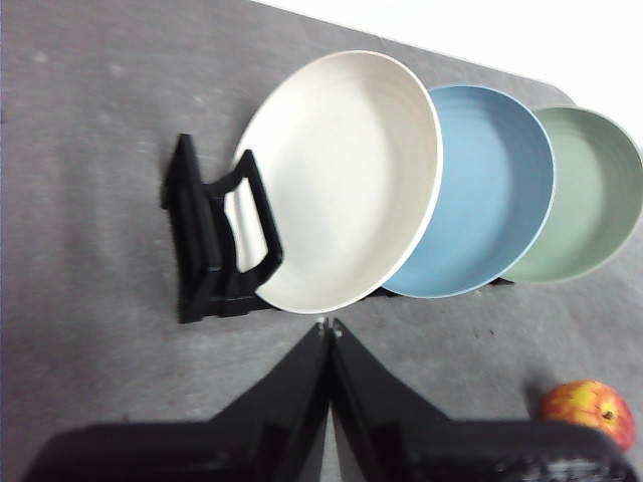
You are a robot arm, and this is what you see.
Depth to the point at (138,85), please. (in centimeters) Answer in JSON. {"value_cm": 45.9}
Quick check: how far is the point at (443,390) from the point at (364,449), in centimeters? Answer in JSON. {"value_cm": 36.8}
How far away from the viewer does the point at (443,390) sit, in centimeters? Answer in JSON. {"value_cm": 41.8}
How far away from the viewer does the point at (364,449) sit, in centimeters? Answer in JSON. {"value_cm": 7.8}
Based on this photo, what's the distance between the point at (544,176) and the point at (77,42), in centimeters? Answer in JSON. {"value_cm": 45.5}
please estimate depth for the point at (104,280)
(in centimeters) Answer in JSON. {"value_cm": 33.5}
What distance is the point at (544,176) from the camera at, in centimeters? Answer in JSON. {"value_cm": 36.8}
